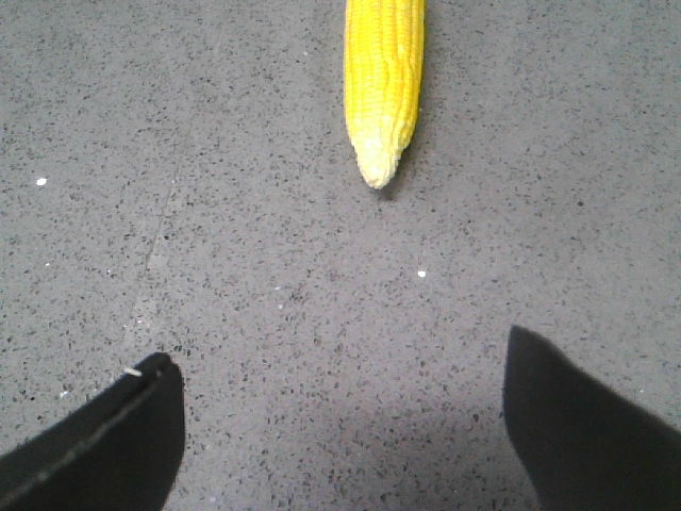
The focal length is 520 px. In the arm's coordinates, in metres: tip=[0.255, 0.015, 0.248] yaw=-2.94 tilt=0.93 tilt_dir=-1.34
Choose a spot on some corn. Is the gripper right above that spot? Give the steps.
Corn: pixel (384, 29)
Where the gripper would land: (363, 482)
Error right in the image ≈ 0.023 m
Error up in the image ≈ 0.236 m
Image right, in the arm's axes = (cos(yaw), sin(yaw)) = (cos(-2.94), sin(-2.94)) = (-0.980, -0.200)
Image up, in the arm's axes = (-sin(yaw), cos(yaw)) = (0.200, -0.980)
Move = error right × image right + error up × image up = 0.023 × (-0.980, -0.200) + 0.236 × (0.200, -0.980) = (0.025, -0.236) m
New position = tip + move = (0.255, 0.015) + (0.025, -0.236) = (0.280, -0.221) m
Distance to move = √(0.025² + (-0.236)²) = 0.237 m
Lined up (within 0.02 m)? 0.237 ≥ 0.02, so no
